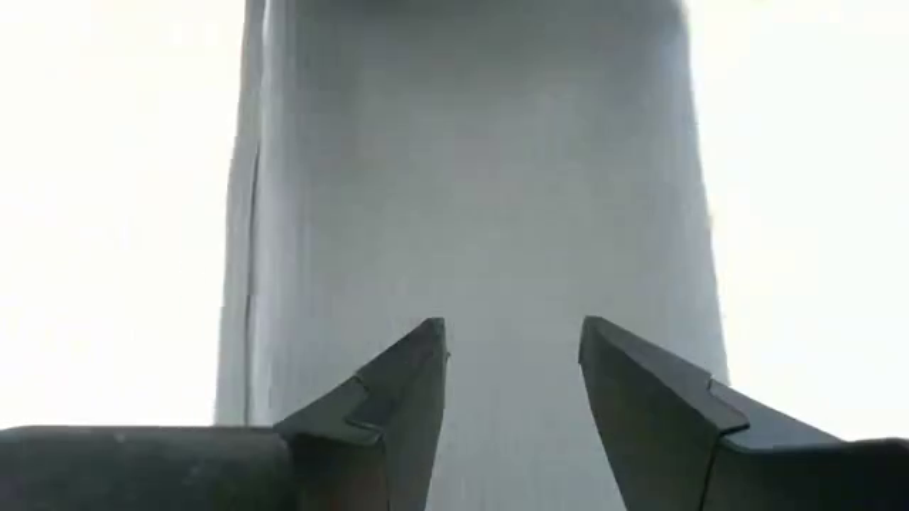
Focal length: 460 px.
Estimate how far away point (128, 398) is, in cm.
17.6
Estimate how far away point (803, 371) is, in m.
0.159
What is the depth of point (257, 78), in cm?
20.0
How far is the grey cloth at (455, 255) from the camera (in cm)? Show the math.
True size ~ 18.8 cm
Opposite edges: (229, 255), (710, 255)
Size in pixels = 710 - 229 = 481 px
Distance from the camera = focal length * true size / size in pixels = 460 * 18.8 / 481 = 18.0 cm
